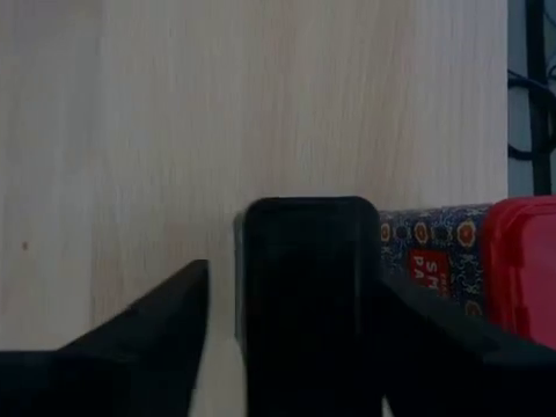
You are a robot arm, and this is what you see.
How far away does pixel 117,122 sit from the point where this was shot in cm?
16.3 cm
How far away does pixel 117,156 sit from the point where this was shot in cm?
16.2 cm
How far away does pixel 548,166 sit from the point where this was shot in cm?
130.8 cm
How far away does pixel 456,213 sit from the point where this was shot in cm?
11.9 cm
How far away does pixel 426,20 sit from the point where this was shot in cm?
20.4 cm
